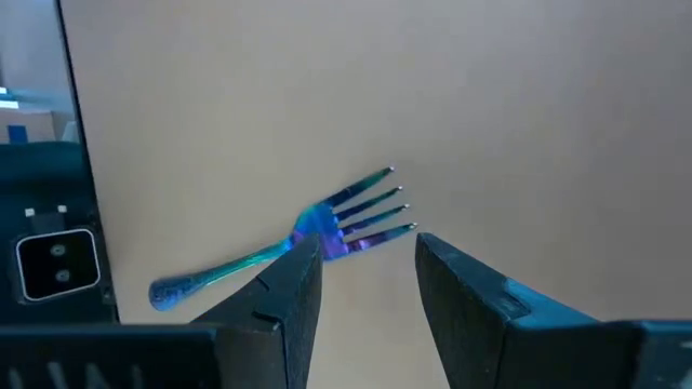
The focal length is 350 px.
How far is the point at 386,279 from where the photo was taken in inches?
6.01

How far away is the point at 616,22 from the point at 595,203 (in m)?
0.053

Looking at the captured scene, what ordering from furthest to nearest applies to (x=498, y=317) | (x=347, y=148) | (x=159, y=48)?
(x=159, y=48) → (x=347, y=148) → (x=498, y=317)

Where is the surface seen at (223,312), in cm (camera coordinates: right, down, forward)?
(-2.1, 2.1, 6.1)

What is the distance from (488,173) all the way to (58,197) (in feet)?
1.045

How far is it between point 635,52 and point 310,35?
0.118 metres

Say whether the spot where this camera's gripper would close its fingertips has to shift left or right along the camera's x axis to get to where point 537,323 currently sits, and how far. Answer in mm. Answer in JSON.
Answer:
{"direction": "right", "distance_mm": 20}

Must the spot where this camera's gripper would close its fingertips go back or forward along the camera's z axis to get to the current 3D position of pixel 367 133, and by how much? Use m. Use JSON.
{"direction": "forward", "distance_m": 0.040}

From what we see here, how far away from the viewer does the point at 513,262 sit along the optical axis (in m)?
0.123

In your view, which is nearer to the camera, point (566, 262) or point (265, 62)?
point (566, 262)

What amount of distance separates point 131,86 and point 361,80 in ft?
0.594

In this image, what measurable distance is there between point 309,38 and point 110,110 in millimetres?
189

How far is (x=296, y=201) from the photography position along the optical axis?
0.561ft

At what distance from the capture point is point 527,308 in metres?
0.060

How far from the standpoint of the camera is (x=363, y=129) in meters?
0.150

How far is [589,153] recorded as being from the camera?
10.6cm

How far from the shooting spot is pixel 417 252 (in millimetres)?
101

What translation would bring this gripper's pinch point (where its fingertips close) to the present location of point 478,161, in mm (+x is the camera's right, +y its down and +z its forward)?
(38, -30, 15)

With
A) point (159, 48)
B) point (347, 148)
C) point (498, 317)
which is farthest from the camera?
point (159, 48)

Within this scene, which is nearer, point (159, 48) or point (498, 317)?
point (498, 317)

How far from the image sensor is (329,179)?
0.527 feet

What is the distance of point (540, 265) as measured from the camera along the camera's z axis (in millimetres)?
119

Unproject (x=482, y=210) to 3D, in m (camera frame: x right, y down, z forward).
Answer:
(0.050, 0.006, 0.125)

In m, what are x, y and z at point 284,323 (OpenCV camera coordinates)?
(-0.010, 0.023, 0.060)

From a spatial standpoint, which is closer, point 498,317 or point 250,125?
point 498,317

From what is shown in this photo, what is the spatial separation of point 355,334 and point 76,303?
0.229 m

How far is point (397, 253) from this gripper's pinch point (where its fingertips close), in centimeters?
4.2
